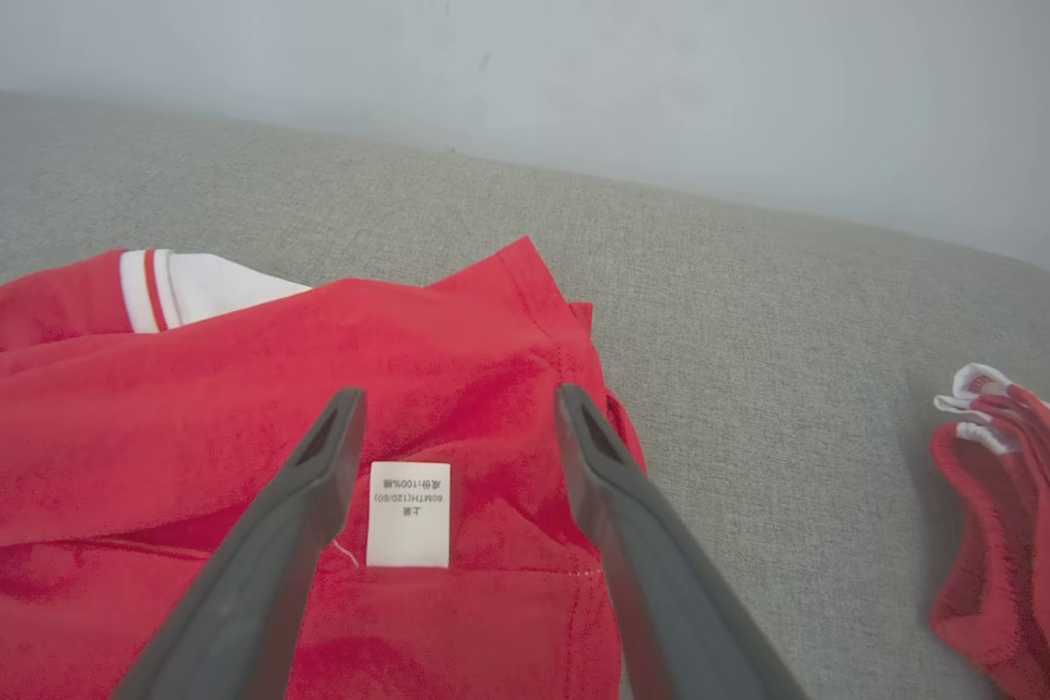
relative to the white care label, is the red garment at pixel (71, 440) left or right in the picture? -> Left.
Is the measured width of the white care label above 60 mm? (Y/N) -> N.
